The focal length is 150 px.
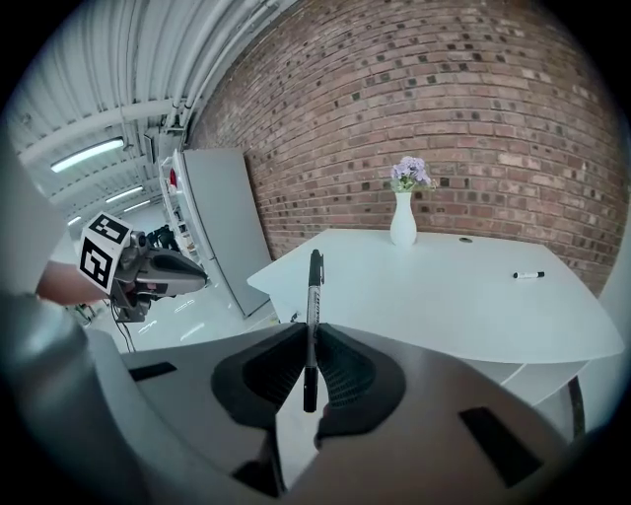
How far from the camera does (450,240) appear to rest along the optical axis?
511mm

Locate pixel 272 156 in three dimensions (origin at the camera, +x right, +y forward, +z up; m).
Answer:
(-0.324, 1.031, 0.737)

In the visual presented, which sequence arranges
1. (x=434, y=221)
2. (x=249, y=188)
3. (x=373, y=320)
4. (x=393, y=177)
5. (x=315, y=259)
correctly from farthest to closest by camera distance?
(x=249, y=188) > (x=434, y=221) > (x=393, y=177) > (x=373, y=320) > (x=315, y=259)

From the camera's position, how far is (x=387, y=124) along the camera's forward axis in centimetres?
53.7

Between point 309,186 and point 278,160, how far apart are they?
0.351m

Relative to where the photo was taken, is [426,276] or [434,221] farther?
[434,221]

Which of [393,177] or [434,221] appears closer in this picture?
[393,177]

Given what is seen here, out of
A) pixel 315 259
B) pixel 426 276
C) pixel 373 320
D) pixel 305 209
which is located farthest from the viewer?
pixel 305 209

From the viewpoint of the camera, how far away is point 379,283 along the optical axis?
389 mm

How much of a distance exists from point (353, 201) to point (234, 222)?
38.19 inches

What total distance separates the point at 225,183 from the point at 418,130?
132.4cm

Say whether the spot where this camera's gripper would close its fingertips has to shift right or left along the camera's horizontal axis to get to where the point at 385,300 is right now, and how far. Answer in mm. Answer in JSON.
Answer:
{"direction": "right", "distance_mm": 178}

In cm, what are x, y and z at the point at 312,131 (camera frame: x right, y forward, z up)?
(-1.2, 76.9, 72.6)

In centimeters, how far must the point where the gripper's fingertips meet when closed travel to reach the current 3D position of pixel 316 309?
2.0

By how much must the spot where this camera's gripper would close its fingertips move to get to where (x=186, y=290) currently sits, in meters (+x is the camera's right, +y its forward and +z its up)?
(-0.187, 0.077, -0.008)

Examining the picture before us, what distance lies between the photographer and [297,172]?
3.166 feet

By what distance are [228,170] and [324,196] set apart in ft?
2.805

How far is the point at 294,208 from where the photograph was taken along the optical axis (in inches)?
44.27

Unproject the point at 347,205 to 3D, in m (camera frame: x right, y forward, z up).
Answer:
(0.199, 0.858, 0.269)

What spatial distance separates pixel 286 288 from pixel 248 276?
1041 mm

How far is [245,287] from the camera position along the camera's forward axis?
1.318 m

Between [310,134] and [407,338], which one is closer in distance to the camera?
[407,338]

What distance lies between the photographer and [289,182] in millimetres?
1049

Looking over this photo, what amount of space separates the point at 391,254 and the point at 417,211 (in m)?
0.332

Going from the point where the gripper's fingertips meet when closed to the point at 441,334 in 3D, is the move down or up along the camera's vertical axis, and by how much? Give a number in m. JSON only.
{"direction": "down", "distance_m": 0.107}

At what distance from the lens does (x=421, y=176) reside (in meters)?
0.420

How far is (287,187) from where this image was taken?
1081mm
